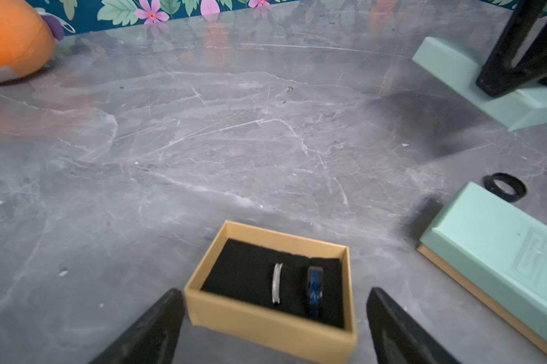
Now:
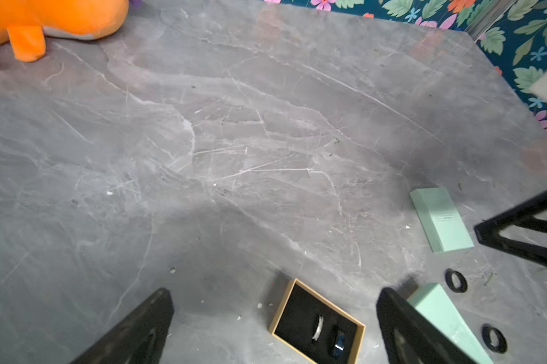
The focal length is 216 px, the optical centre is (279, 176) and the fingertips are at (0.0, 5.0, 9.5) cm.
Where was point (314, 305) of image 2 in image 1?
[266, 256]
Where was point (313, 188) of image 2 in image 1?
[264, 137]
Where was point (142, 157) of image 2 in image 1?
[50, 158]
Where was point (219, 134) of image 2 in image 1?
[146, 117]
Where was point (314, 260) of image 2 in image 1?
[276, 212]
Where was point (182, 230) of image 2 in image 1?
[85, 220]
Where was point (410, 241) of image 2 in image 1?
[414, 158]
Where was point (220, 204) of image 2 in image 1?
[141, 180]
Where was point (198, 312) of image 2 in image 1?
[93, 323]
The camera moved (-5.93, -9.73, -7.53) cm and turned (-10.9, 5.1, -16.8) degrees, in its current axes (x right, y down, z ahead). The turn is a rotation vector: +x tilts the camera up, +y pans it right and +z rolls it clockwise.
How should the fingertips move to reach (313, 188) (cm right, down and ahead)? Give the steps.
Same point in image 1: (264, 137)
Lens distortion: small
Corrected for the turn = (264, 137) rotated by (10.9, -5.1, 16.8) degrees = (262, 87)
Parallax in y = 87 - 188 = -101 px
Pixels from centre = 87 - 176 = -89 px
Depth = (focal length * move down - pixels from centre * move ahead) / parallax = (216 * (-9.73) - (-89) * (-7.53)) / (-101) = (-2101.68 - 670.17) / (-101) = -2771.85 / (-101) = 27.4 cm
Right of the camera = (x - centre x) * depth / focal length = (313 - 279) * 27.4 / 216 = 4.3 cm
Down from the camera = (y - centre y) * depth / focal length = (188 - 176) * 27.4 / 216 = 1.5 cm
From the fingertips = (right, down, depth) - fingertips = (4.3, 1.5, 27.4) - (0.0, 5.0, 9.5) = (4.3, -3.5, 17.9) cm
Would the fingertips close on that exact spot? no
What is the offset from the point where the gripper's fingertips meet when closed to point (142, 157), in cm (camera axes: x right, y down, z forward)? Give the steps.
Same point in image 1: (50, 158)
Lens distortion: small
Corrected for the turn = (50, 158) rotated by (10.9, -5.1, 16.8) degrees = (11, 29)
Parallax in x = 11 - 142 = -131 px
Pixels from centre = 11 - 279 = -268 px
Depth = (focal length * move right - pixels from centre * move ahead) / parallax = (216 * (-5.93) - (-268) * (-7.53)) / (-131) = (-1280.88 - 2018.04) / (-131) = -3298.92 / (-131) = 25.2 cm
Right of the camera = (x - centre x) * depth / focal length = (142 - 279) * 25.2 / 216 = -16.0 cm
Down from the camera = (y - centre y) * depth / focal length = (157 - 176) * 25.2 / 216 = -2.2 cm
From the fingertips = (right, down, depth) - fingertips = (-16.0, -2.2, 25.2) - (0.0, 5.0, 9.5) = (-16.0, -7.2, 15.7) cm
Would the fingertips close on that exact spot? no
